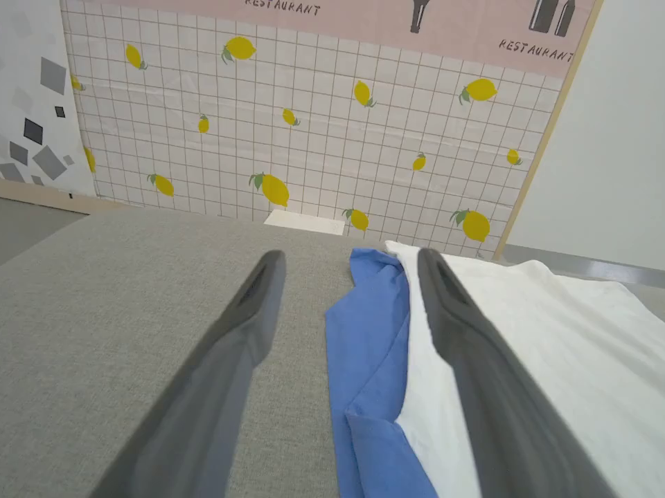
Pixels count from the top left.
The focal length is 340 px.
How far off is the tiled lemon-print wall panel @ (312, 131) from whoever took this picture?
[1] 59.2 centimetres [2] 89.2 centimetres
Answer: [2] 89.2 centimetres
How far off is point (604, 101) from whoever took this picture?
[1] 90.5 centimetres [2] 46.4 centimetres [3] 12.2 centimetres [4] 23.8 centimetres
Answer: [1] 90.5 centimetres
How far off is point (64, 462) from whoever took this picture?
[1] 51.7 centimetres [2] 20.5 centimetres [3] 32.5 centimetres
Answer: [2] 20.5 centimetres
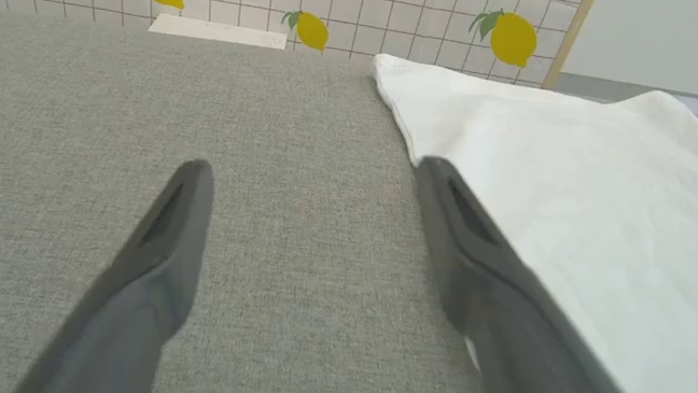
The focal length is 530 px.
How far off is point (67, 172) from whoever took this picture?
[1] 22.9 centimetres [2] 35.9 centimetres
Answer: [1] 22.9 centimetres
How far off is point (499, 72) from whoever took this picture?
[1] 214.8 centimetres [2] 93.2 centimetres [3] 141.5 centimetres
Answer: [2] 93.2 centimetres
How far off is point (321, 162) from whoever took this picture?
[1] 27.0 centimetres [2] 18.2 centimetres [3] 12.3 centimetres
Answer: [1] 27.0 centimetres
